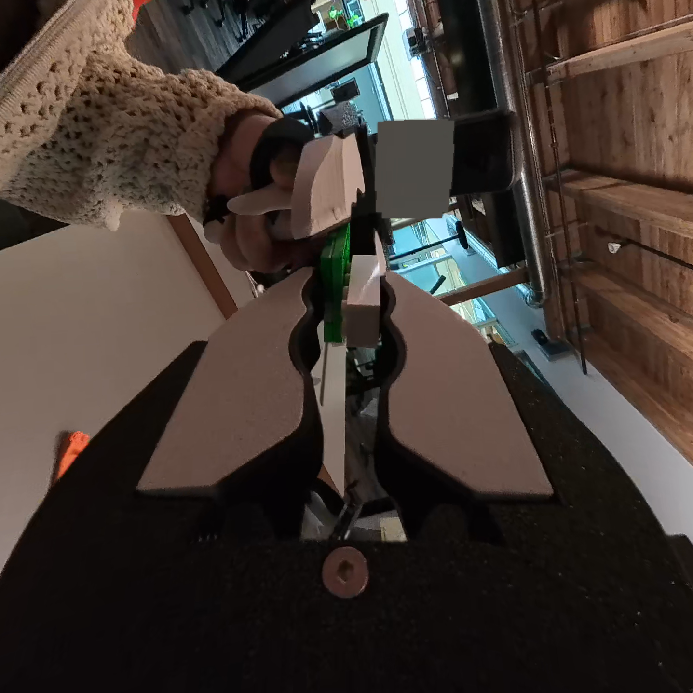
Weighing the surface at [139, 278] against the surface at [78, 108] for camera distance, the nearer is the surface at [78, 108].
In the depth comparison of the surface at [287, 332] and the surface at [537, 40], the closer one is the surface at [287, 332].
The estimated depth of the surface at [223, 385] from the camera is 8 cm.
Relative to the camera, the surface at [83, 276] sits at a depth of 41 cm.
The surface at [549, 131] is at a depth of 442 cm.
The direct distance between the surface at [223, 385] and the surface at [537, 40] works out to 511 cm.
